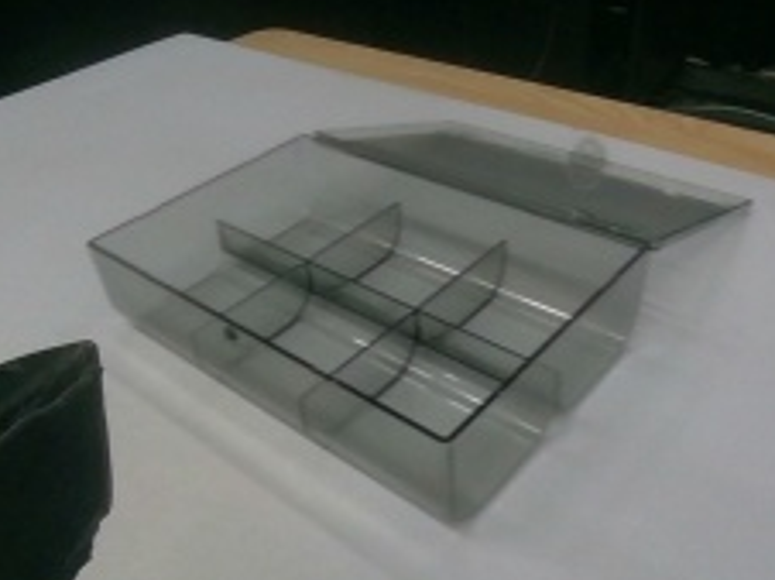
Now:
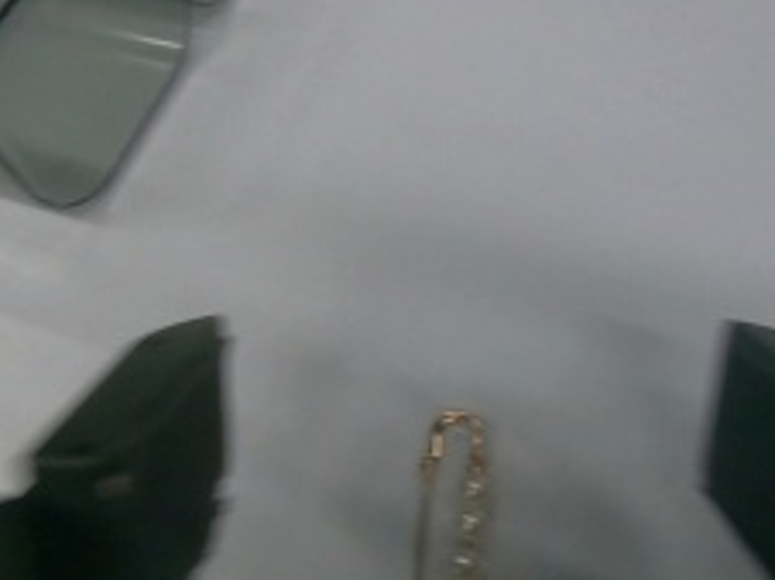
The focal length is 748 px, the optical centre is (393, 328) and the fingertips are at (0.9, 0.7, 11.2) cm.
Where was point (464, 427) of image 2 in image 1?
out of view
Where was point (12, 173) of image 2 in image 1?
[443, 494]
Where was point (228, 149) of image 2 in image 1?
[564, 512]
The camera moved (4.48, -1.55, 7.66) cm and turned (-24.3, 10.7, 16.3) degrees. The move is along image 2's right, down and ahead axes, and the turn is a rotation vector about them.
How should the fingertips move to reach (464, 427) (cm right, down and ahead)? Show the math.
Match in image 1: out of view, so can't triangulate
Depth by eye ~ 13.2 cm
Right of the camera = (x - centre x) * depth / focal length = (464 - 393) * 13.2 / 748 = 1.3 cm
Down from the camera = (y - centre y) * depth / focal length = (427 - 328) * 13.2 / 748 = 1.7 cm
Offset = (right, down, depth) - fingertips = (1.3, 1.7, 13.2) - (0.9, 0.7, 11.2) = (0.4, 1.0, 2.0) cm
Would the fingertips close on that exact spot? no
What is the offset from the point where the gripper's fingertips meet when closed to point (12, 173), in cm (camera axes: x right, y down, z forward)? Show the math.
Match in image 1: (443, 494)
Lens distortion: small
Without the rotation = (443, 494) rotated by (24.3, -10.7, -16.3) degrees = (302, 175)
Shift in x = 302 - 12 = 290 px
Pixels from centre = 302 - 393 = -91 px
Depth = (focal length * move right - pixels from centre * move ahead) / shift = (748 * 4.48 - (-91) * 7.66) / 290 = (3351.04 - (-697.06)) / 290 = 4048.1 / 290 = 14.0 cm
Right of the camera = (x - centre x) * depth / focal length = (12 - 393) * 14.0 / 748 = -7.1 cm
Down from the camera = (y - centre y) * depth / focal length = (173 - 328) * 14.0 / 748 = -2.9 cm
Offset = (right, down, depth) - fingertips = (-7.1, -2.9, 14.0) - (0.9, 0.7, 11.2) = (-8.0, -3.6, 2.8) cm
Would the fingertips close on that exact spot? no
